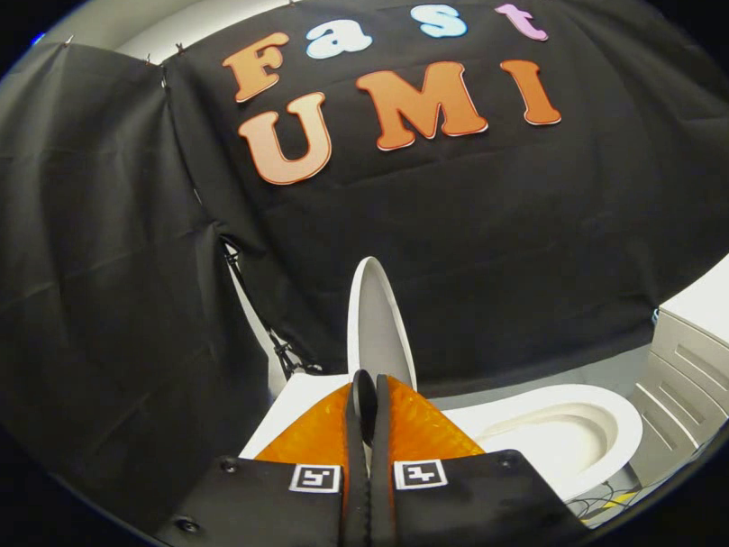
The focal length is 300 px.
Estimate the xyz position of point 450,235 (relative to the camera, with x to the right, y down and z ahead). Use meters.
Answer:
(0.299, -0.151, 0.996)

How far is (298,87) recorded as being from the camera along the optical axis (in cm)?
80.6

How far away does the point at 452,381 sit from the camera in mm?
1331

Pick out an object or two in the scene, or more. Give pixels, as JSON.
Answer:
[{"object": "white drawer cabinet", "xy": [711, 353]}, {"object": "white toilet lid", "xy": [378, 316]}]

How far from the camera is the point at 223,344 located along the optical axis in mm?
1018

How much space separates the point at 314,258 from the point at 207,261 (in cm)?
41.3

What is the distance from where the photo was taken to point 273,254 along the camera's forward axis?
3.797ft

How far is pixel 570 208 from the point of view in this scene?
2.950ft

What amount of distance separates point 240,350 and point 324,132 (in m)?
1.007

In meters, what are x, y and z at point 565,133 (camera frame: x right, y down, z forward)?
(0.749, -0.593, 0.792)

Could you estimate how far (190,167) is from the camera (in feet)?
2.955

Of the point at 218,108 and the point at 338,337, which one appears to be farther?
the point at 338,337

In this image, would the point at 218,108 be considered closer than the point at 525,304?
Yes

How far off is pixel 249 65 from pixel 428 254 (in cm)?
107.4

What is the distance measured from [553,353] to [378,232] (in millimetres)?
1097

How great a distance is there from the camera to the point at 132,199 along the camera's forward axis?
687 mm

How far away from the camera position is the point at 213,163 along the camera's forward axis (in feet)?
3.027
